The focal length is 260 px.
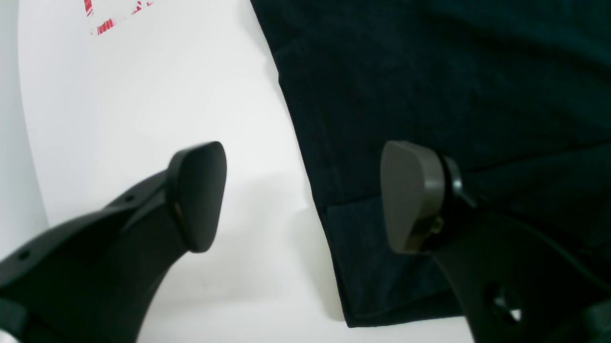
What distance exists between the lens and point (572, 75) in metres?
0.137

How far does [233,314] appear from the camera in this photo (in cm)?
23.2

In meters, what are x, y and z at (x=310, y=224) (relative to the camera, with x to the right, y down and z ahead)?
(-0.001, 0.038, 0.197)

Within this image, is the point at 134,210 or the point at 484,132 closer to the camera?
the point at 134,210

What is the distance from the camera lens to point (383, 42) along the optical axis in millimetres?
168

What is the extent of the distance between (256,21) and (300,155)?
0.350ft

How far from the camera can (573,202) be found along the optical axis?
5.59 inches

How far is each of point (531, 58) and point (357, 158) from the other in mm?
112

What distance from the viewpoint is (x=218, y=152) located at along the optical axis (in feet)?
0.335

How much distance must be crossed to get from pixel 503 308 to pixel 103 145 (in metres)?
0.340

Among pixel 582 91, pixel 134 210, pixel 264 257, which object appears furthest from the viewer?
pixel 264 257

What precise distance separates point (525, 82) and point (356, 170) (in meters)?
0.109

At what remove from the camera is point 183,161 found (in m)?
0.078

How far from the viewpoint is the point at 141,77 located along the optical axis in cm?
23.9

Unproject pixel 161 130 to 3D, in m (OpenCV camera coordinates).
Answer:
(-0.137, -0.040, 0.238)

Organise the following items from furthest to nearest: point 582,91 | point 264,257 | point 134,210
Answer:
point 264,257 > point 582,91 > point 134,210

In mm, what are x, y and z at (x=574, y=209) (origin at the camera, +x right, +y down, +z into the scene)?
(147, 20, 142)

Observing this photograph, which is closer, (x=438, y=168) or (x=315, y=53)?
(x=438, y=168)

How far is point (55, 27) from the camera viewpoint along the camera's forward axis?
274 millimetres

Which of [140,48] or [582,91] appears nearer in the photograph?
[582,91]

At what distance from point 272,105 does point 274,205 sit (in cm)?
7.8

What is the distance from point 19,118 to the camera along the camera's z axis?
1.032ft
